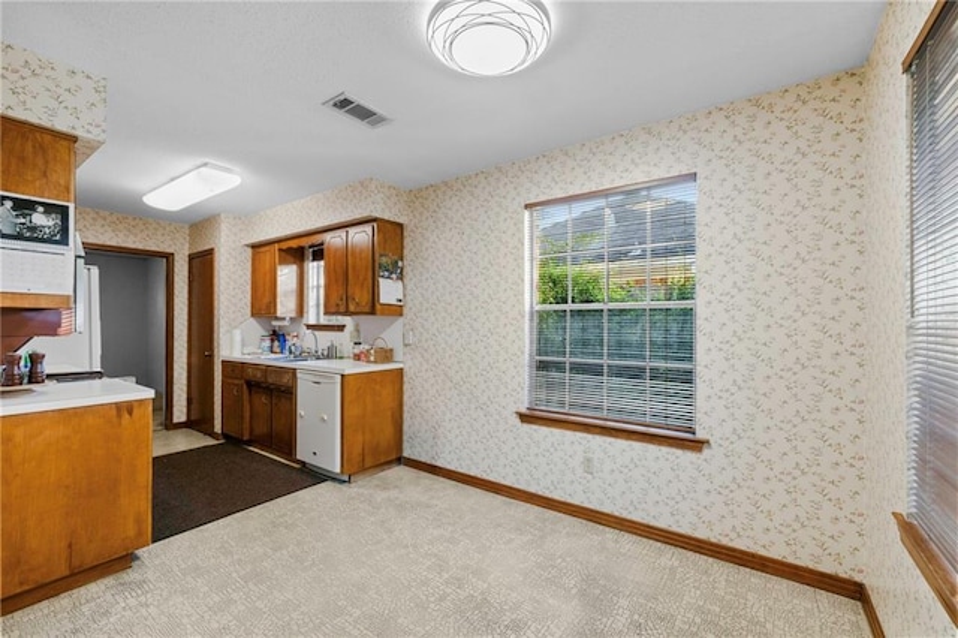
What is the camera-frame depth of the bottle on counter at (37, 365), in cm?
266.8
